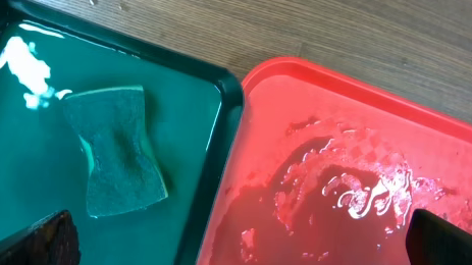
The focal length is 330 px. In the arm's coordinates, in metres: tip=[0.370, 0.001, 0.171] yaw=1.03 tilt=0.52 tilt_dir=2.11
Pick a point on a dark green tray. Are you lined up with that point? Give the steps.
Dark green tray: pixel (1, 160)
Where the gripper would land: (185, 151)
Gap right in the picture ≈ -0.130 m
Gap up in the picture ≈ -0.002 m
Picture right, in the arm's axes = (cos(yaw), sin(yaw)) = (cos(1.03), sin(1.03)) = (0.515, 0.857)
Picture up, in the arm's axes = (-sin(yaw), cos(yaw)) = (-0.857, 0.515)
Move = gap right × picture right + gap up × picture up = -0.130 × (0.515, 0.857) + (-0.002) × (-0.857, 0.515) = (-0.065, -0.112) m
Goal = tip + move = (0.370, 0.001) + (-0.065, -0.112) = (0.305, -0.111) m
Distance to move = √((-0.065)² + (-0.112)²) = 0.129 m
Lined up (within 0.02 m)? 0.129 ≥ 0.02, so no
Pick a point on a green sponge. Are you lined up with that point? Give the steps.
Green sponge: pixel (103, 111)
Where the gripper would land: (185, 151)
Gap right in the picture ≈ -0.063 m
Gap up in the picture ≈ 0.032 m
Picture right, in the arm's axes = (cos(yaw), sin(yaw)) = (cos(1.03), sin(1.03)) = (0.515, 0.857)
Picture up, in the arm's axes = (-sin(yaw), cos(yaw)) = (-0.857, 0.515)
Move = gap right × picture right + gap up × picture up = -0.063 × (0.515, 0.857) + 0.032 × (-0.857, 0.515) = (-0.060, -0.038) m
Goal = tip + move = (0.370, 0.001) + (-0.060, -0.038) = (0.310, -0.037) m
Distance to move = √((-0.060)² + (-0.038)²) = 0.071 m
Lined up (within 0.02 m)? 0.071 ≥ 0.02, so no
